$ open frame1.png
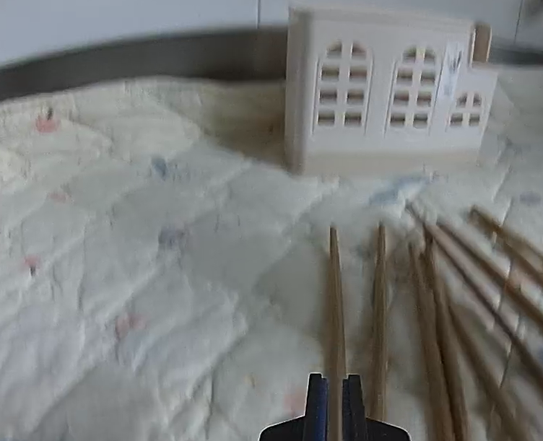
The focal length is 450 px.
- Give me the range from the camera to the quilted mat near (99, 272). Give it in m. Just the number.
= 0.277
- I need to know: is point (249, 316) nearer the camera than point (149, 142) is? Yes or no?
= yes
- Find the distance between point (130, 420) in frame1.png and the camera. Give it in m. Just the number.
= 0.185
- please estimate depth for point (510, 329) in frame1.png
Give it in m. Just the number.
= 0.219
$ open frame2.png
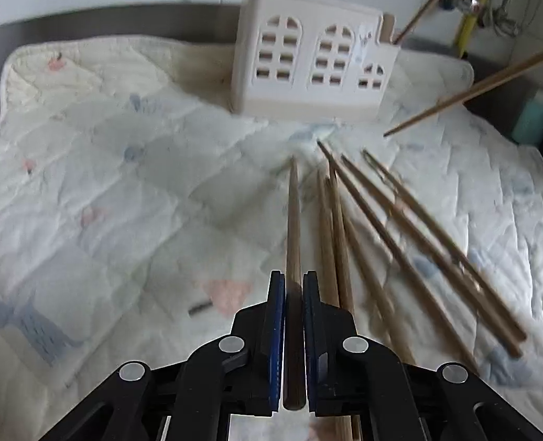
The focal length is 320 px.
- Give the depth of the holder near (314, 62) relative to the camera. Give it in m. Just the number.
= 0.314
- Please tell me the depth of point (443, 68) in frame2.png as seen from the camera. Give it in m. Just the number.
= 0.477
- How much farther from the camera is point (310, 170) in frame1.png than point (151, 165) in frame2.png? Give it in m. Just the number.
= 0.124
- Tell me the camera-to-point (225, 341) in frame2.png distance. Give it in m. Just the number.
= 0.081
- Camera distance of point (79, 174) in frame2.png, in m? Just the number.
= 0.235
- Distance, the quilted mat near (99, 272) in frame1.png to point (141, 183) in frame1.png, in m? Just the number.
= 0.119
